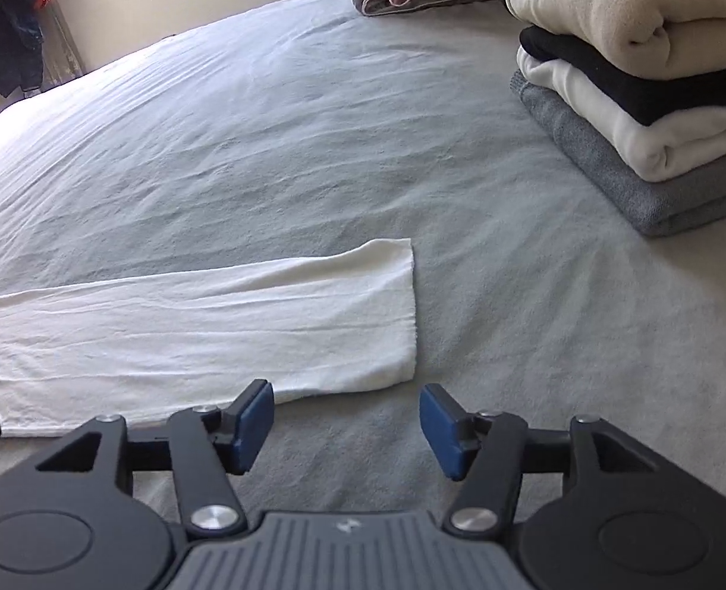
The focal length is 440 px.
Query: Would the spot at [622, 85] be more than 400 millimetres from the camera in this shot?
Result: no
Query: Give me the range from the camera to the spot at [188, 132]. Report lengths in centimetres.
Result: 45.6 centimetres
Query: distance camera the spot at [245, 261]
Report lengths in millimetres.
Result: 271 millimetres
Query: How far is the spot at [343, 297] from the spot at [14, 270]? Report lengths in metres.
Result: 0.357 metres
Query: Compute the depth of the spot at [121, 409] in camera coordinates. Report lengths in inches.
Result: 8.0 inches
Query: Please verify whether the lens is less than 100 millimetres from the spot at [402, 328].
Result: no
